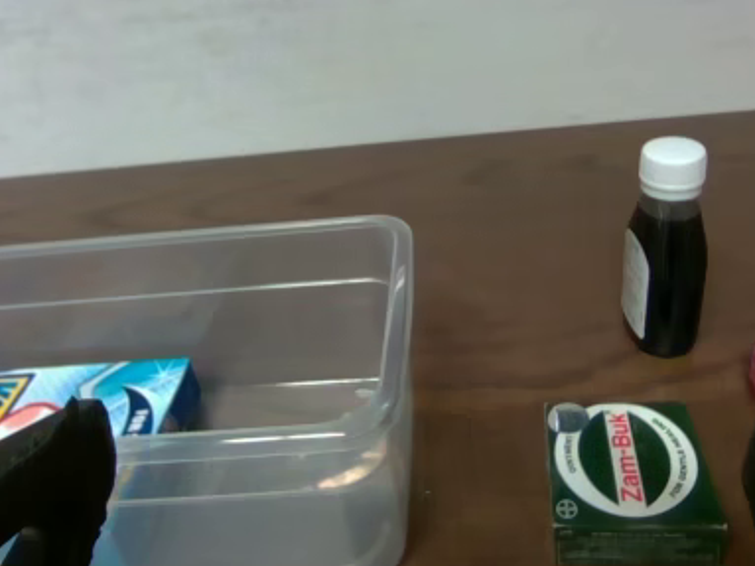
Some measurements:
From the wrist camera view, how far is the container seen at (x=261, y=497) from the fingertips? approx 13.3 centimetres
In gripper-forward terms, how far away is the green Zam-Buk box seen at (x=637, y=513) from the tips? Something like 10.0 centimetres.
For the white cap seen at (x=673, y=154), what's the left/right correction for the gripper? I'd say 11.0 centimetres to the right.
Where is the green Zam-Buk box seen at (x=637, y=513) vertically relative to where my hand is pointing, in the wrist camera image? Looks like 12.6 centimetres down.
Is the target, the bottle seen at (x=663, y=261), left or right of where the fingers are? right
Which way is the green Zam-Buk box seen at (x=637, y=513) from the fingertips, left or right, and how far? My estimate is 7.8 centimetres to the right.
Compute the depth of the bottle seen at (x=663, y=261) in camera coordinates. It's about 31.0 centimetres away.
